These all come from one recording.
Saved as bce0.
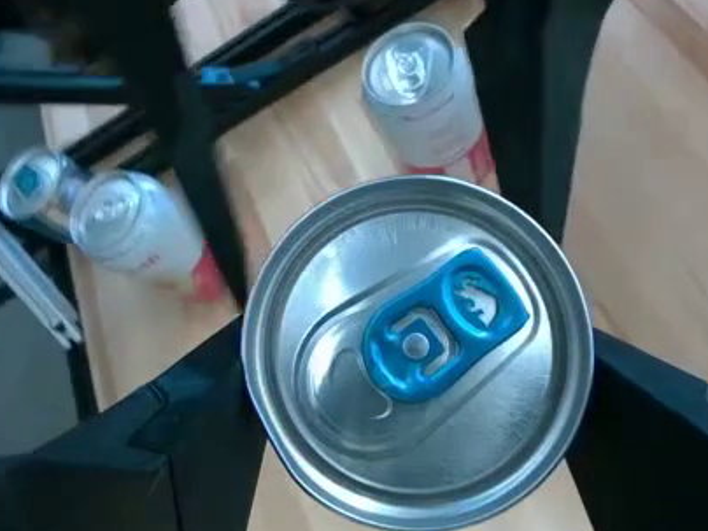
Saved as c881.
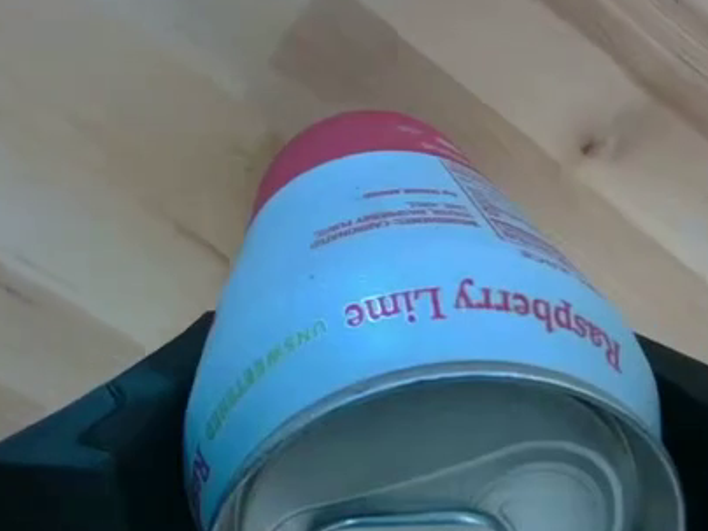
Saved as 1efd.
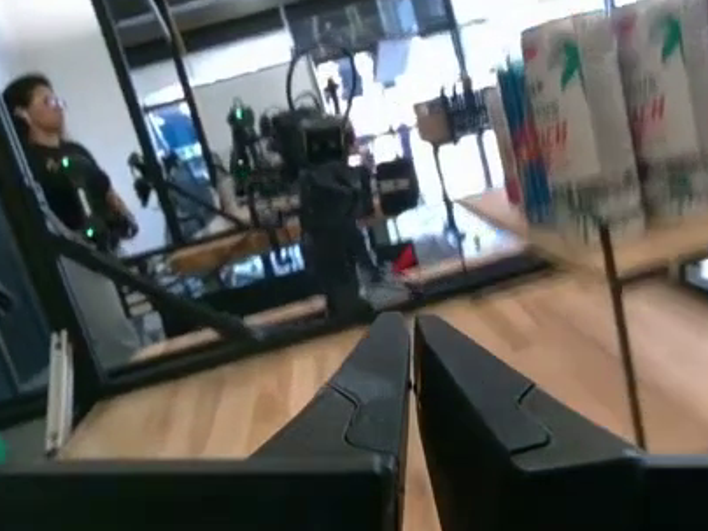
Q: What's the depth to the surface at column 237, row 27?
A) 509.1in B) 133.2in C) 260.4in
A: B
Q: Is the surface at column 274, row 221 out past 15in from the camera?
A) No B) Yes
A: B
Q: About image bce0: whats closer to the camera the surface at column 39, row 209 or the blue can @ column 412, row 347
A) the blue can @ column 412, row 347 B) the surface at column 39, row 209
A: A
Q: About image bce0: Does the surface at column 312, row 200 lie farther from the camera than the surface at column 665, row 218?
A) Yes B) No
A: A
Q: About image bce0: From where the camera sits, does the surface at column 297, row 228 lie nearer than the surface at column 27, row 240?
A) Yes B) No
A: A
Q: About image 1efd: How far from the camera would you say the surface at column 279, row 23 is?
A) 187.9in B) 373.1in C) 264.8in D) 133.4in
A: D
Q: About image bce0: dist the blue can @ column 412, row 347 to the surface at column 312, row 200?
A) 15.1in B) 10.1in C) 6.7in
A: A
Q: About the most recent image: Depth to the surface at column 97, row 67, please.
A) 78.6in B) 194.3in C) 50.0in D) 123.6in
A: D
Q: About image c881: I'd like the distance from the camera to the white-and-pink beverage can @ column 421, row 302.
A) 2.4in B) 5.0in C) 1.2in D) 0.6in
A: A
